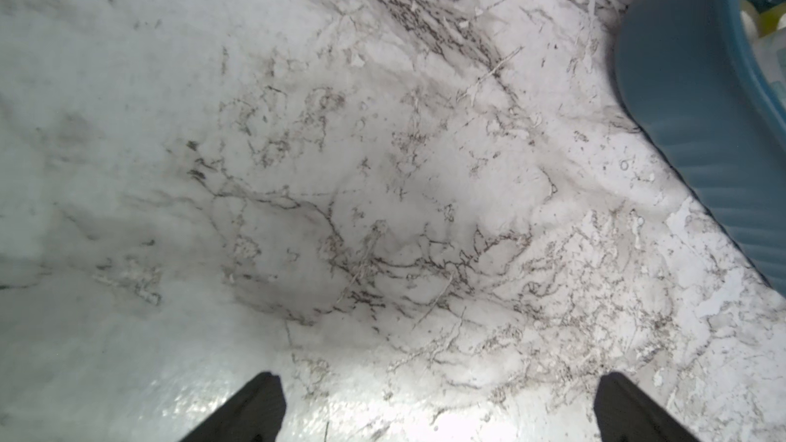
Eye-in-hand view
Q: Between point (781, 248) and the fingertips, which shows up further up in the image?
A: Point (781, 248).
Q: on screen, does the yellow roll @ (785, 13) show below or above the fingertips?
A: Above.
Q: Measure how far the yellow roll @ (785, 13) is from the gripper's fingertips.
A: ~27.5 centimetres.
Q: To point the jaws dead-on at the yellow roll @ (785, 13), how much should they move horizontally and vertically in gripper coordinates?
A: Right 20.6 centimetres, then up 9.3 centimetres.
